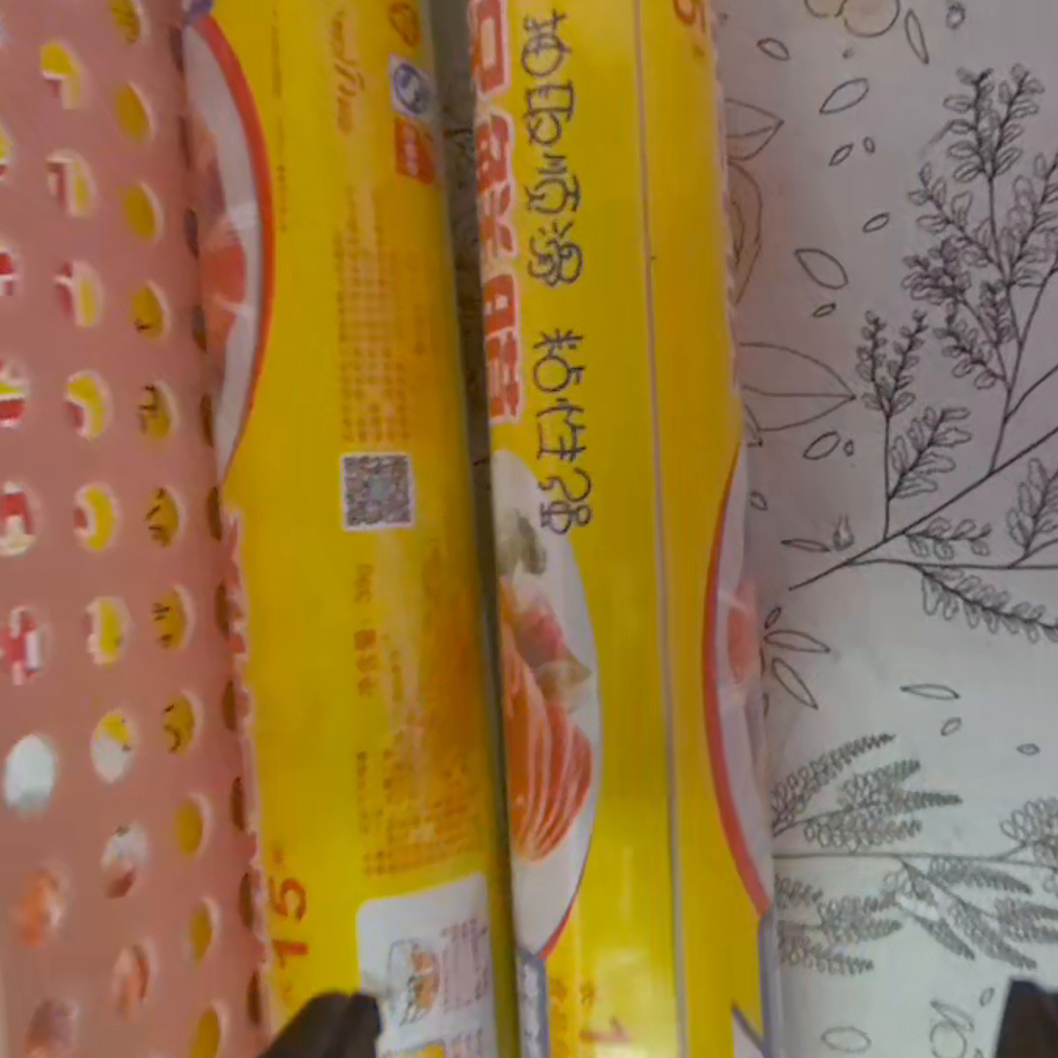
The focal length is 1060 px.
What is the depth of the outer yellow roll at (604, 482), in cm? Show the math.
Real size ≈ 3.7 cm
Opposite edges: (495, 489), (742, 475)
Apparent size = √((742 - 495)² + (489 - 475)²) = 247 px
Distance = focal length · real size / apparent size = 1060 · 3.7 / 247 = 15.9 cm
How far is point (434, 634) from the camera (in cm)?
16.6
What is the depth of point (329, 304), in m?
0.162
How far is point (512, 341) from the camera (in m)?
0.157
